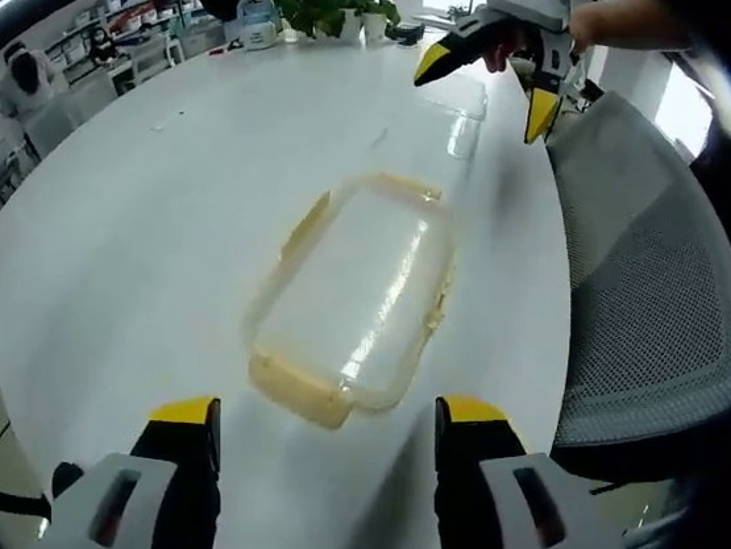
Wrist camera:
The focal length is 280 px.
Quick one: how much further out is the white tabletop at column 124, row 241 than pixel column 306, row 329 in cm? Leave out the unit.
2.8
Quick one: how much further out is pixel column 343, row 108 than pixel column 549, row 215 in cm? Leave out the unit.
8.7
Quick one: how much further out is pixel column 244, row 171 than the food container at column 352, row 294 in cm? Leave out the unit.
6.5
